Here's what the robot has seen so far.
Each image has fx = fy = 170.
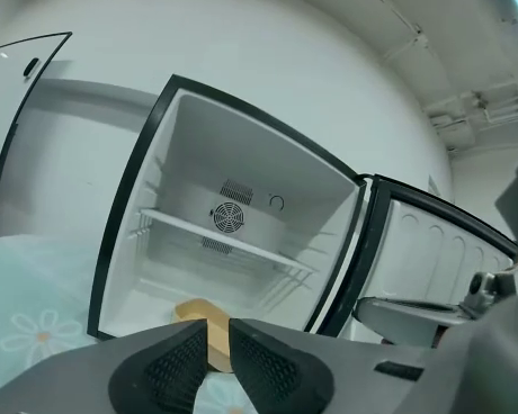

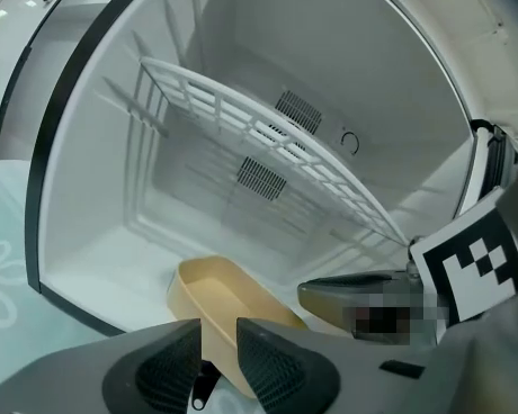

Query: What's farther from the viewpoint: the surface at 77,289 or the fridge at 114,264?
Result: the fridge at 114,264
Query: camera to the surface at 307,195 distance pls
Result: 338 mm
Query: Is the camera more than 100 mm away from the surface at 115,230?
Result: yes
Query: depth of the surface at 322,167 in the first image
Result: 324 mm
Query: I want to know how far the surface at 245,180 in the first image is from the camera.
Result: 469 mm
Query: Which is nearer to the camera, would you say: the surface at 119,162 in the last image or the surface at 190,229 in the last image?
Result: the surface at 119,162 in the last image
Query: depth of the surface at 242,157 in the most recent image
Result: 296 mm
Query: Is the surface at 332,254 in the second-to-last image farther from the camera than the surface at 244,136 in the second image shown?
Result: yes
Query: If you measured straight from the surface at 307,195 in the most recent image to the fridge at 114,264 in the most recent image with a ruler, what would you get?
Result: 337 mm
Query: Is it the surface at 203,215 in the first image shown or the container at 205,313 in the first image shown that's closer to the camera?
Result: the container at 205,313 in the first image shown
